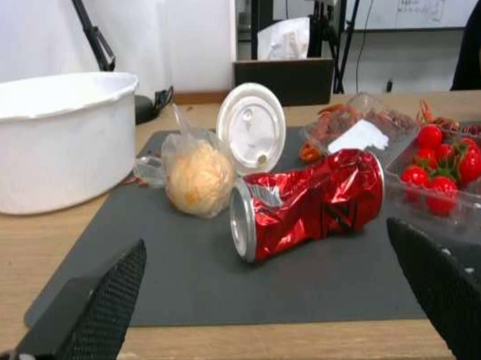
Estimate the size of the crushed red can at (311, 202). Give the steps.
Real span ≈ 14.0 cm
Edges: (231, 224), (384, 183)
Apparent span = √((384 − 231)² + (224 − 183)²) = 158 px
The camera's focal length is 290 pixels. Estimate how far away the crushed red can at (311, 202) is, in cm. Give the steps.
Depth = focal length × real span ÷ apparent span = 290 × 14.0 ÷ 158 = 25.7 cm
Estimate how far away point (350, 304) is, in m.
0.218
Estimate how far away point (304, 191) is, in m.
0.247
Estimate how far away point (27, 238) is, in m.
0.303
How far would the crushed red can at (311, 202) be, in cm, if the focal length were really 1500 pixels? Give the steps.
Depth = focal length × real span ÷ apparent span = 1500 × 14.0 ÷ 158 = 132.9 cm
